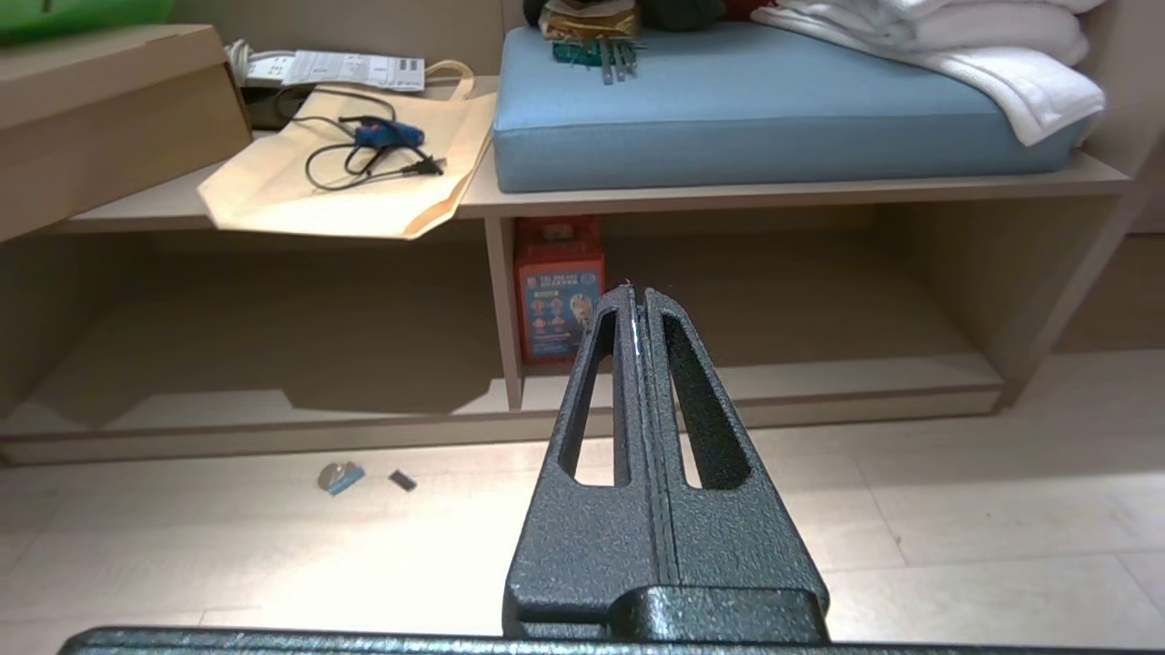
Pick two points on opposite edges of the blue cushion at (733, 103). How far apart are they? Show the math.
True size ≈ 56.9 cm
Edges: (497, 110), (988, 97)
Size in the image = √((988 − 497)² + (110 − 97)²) = 491 px
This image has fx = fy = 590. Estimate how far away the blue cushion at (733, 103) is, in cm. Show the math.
Distance = focal length × true size / size in the image = 590 × 56.9 / 491 = 68.4 cm
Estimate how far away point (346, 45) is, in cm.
99.5
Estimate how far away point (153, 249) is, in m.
1.18
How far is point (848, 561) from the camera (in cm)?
77.9
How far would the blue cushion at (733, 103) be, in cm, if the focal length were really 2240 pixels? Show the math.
Distance = focal length × true size / size in the image = 2240 × 56.9 / 491 = 259.6 cm
